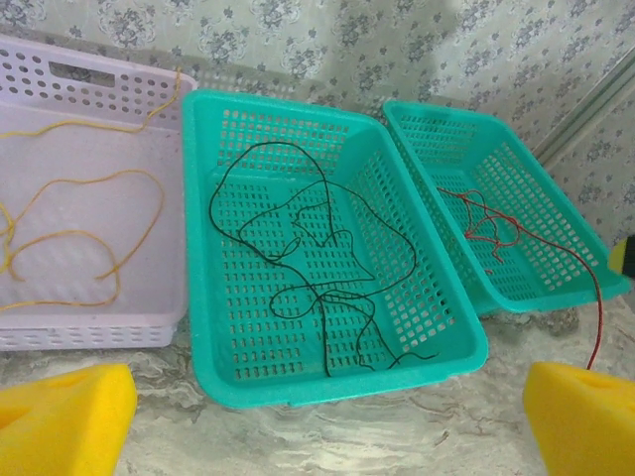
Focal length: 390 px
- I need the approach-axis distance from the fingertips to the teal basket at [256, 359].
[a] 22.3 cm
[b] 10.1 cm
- [a] 22.3 cm
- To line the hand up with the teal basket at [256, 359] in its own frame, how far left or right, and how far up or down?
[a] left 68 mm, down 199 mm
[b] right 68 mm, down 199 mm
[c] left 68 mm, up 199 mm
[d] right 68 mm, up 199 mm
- [a] left 68 mm, down 199 mm
